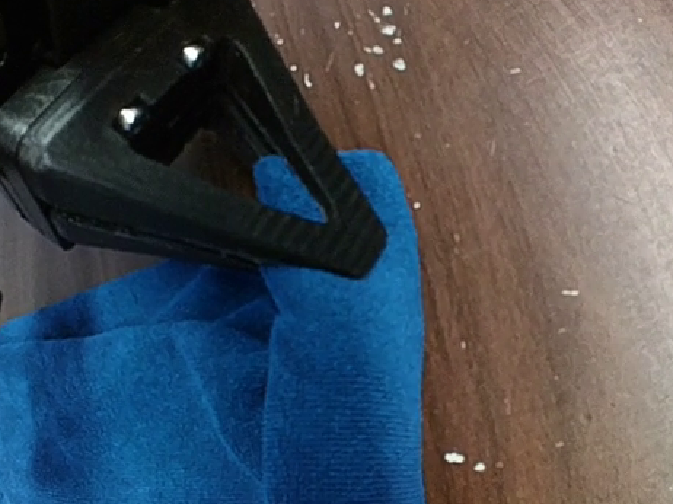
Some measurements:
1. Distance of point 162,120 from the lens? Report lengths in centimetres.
10.1 centimetres.
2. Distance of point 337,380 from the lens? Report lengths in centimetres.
10.0 centimetres.
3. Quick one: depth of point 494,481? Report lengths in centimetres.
11.1 centimetres.
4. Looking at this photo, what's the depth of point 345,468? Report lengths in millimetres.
92 millimetres.
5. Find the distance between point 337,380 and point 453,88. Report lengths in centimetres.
9.1 centimetres.
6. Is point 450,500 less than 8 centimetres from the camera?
No.
